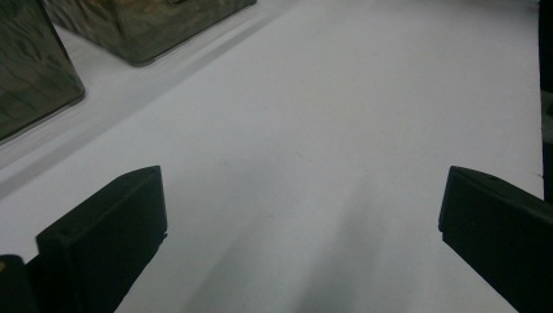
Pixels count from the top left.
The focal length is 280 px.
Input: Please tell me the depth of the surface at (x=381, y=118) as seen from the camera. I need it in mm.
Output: It's roughly 193 millimetres from the lens.
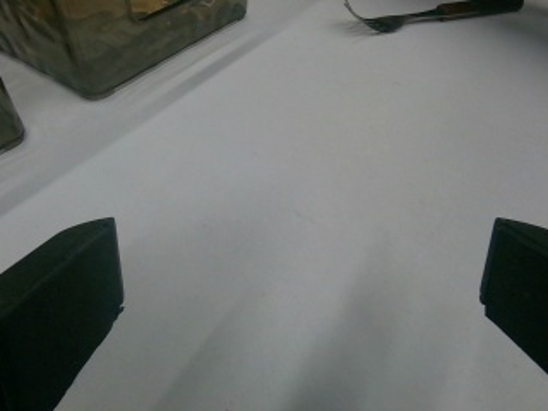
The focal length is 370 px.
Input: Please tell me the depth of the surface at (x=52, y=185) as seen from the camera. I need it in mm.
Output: It's roughly 162 millimetres from the lens.
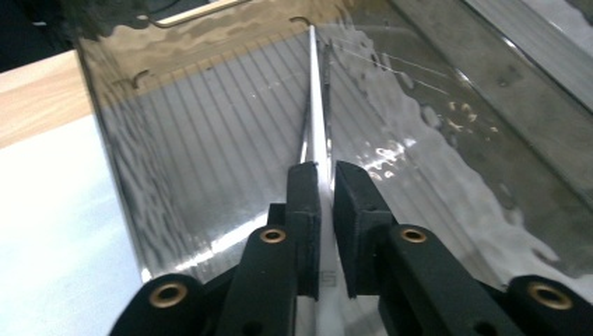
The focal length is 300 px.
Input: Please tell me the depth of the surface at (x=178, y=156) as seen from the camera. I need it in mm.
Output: It's roughly 200 millimetres from the lens.
